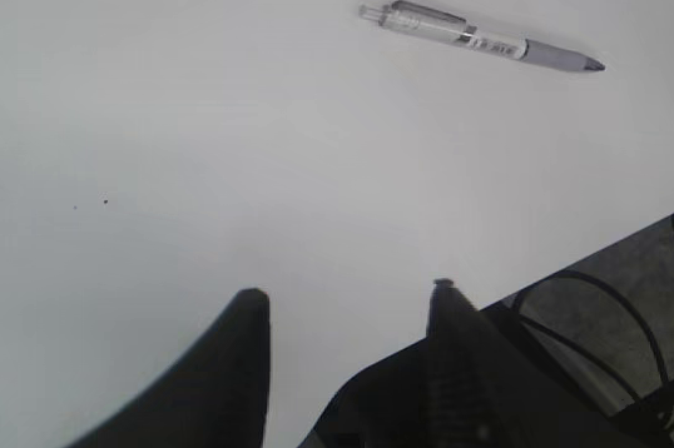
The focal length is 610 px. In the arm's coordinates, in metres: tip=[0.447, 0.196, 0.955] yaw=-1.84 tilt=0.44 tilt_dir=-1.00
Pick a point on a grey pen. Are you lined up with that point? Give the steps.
Grey pen: pixel (404, 16)
Where the gripper would land: (229, 217)
Offset right in the image ≈ 0.086 m
Offset up in the image ≈ 0.102 m
Image right, in the arm's axes = (cos(yaw), sin(yaw)) = (cos(-1.84), sin(-1.84)) = (-0.266, -0.964)
Image up, in the arm's axes = (-sin(yaw), cos(yaw)) = (0.964, -0.266)
Move = offset right × image right + offset up × image up = 0.086 × (-0.266, -0.964) + 0.102 × (0.964, -0.266) = (0.075, -0.110) m
New position = tip + move = (0.447, 0.196) + (0.075, -0.110) = (0.522, 0.086) m
Distance to move = √(0.075² + (-0.110)²) = 0.133 m
Lined up (within 0.02 m)? 0.133 ≥ 0.02, so no
